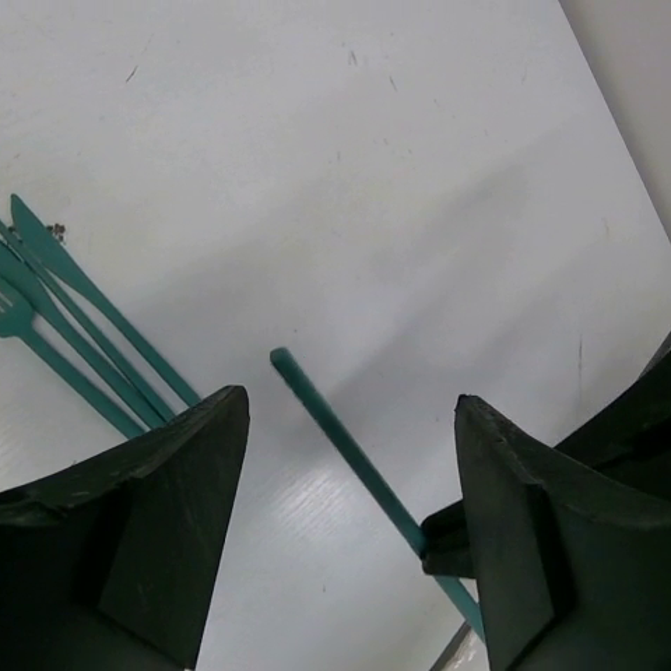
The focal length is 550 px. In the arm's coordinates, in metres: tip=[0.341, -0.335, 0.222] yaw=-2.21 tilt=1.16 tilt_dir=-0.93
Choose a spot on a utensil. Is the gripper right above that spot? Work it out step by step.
Utensil: pixel (39, 241)
Going straight down, the gripper lands at: (169, 422)
Error right in the image: about -0.075 m
Error up in the image: about 0.094 m
Image right, in the arm's axes = (cos(yaw), sin(yaw)) = (cos(-2.21), sin(-2.21)) = (-0.597, -0.803)
Image up, in the arm's axes = (-sin(yaw), cos(yaw)) = (0.803, -0.597)
Move = error right * image right + error up * image up = -0.075 * (-0.597, -0.803) + 0.094 * (0.803, -0.597) = (0.120, 0.004) m
Goal = tip + move = (0.341, -0.335) + (0.120, 0.004) = (0.461, -0.331) m
Distance to move = sqrt(0.120^2 + 0.004^2) = 0.120 m
Lined up (within 0.02 m)? 0.120 >= 0.02, so no
